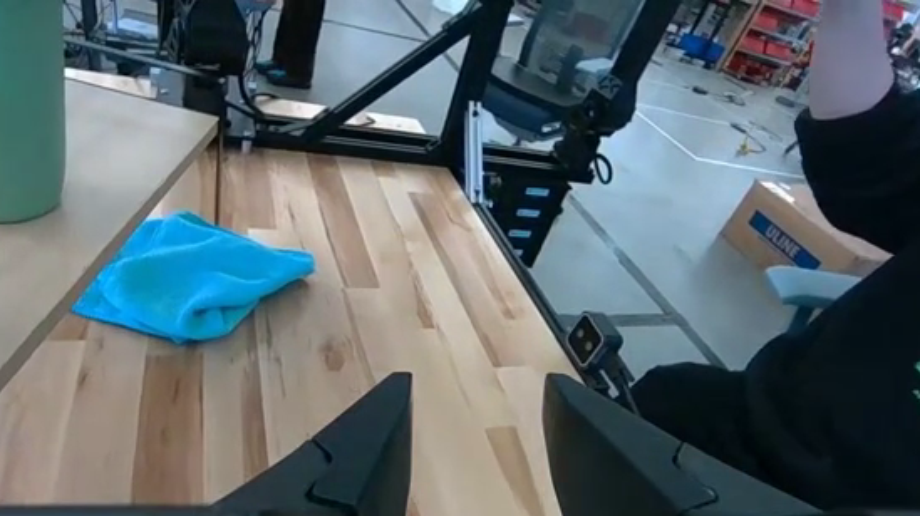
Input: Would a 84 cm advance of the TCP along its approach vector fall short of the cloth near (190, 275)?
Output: nope
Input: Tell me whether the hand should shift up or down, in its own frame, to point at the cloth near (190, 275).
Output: down
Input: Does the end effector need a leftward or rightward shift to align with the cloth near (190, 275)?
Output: left
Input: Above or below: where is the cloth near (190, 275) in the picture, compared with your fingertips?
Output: above
